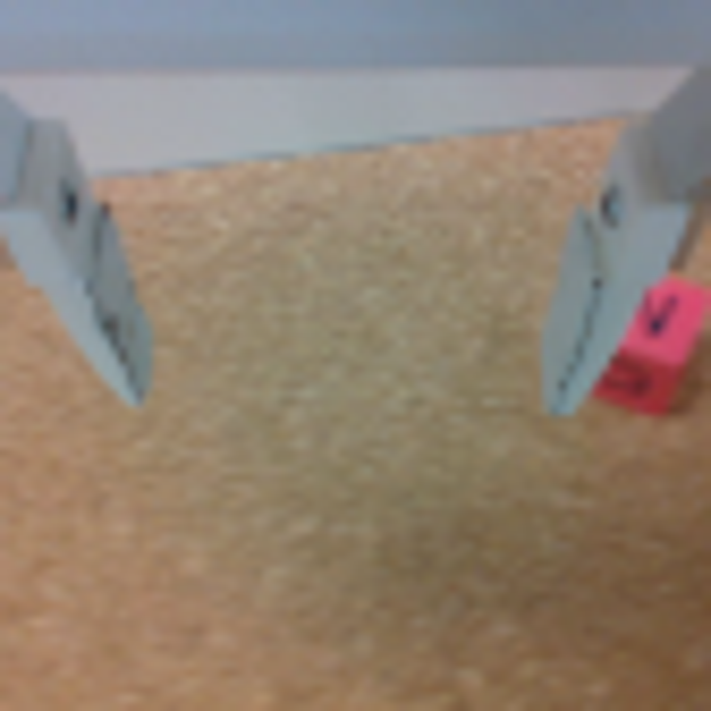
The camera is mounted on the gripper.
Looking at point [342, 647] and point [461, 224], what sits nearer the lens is point [342, 647].
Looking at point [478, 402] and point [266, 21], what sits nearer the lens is point [478, 402].
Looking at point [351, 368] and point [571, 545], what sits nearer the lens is point [571, 545].
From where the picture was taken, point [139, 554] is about 31.0cm away.
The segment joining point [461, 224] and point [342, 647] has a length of 18.5cm.
